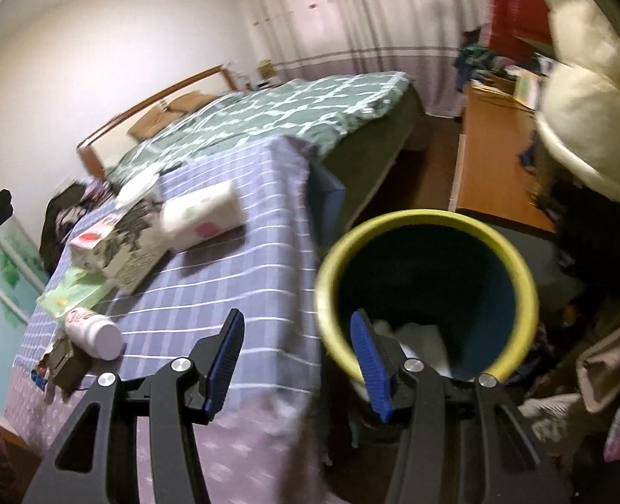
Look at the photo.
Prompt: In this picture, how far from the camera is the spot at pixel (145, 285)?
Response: Somewhere near 26.8cm.

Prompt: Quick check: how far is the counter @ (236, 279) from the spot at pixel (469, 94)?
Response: Best guess: 157.0cm.

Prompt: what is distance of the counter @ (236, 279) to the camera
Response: 23.9cm.

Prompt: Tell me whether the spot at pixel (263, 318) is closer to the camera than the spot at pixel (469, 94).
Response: Yes.

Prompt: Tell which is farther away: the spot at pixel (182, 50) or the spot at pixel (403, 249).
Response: That's the spot at pixel (182, 50).

